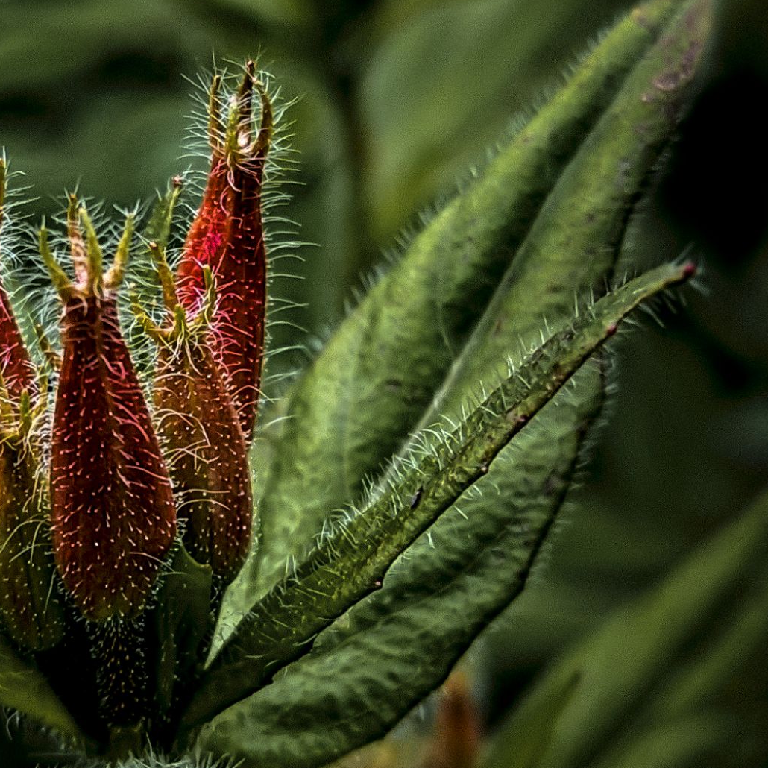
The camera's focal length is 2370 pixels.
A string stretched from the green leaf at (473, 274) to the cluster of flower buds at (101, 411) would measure 0.8 inches.
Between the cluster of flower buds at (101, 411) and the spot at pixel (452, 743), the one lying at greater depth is the spot at pixel (452, 743).
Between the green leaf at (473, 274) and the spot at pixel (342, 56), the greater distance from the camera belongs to the spot at pixel (342, 56).
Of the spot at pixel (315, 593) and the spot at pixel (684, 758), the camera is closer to the spot at pixel (315, 593).
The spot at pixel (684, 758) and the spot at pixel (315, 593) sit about 2.0 inches from each other.
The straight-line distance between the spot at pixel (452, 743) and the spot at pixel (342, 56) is 2.2 inches.
